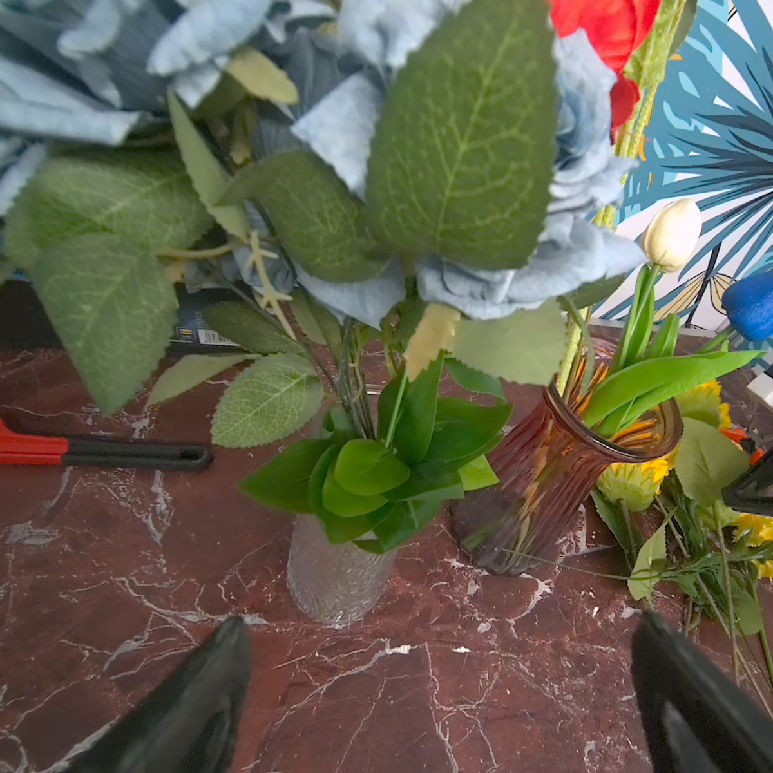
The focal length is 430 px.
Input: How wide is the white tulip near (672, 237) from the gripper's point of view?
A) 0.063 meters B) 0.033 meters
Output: B) 0.033 meters
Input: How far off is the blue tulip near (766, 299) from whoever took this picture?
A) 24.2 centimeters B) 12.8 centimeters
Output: A) 24.2 centimeters
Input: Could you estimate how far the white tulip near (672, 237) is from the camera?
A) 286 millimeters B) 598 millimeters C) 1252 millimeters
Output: A) 286 millimeters
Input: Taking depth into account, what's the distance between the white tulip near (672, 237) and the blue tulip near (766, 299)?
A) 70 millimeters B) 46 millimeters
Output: A) 70 millimeters
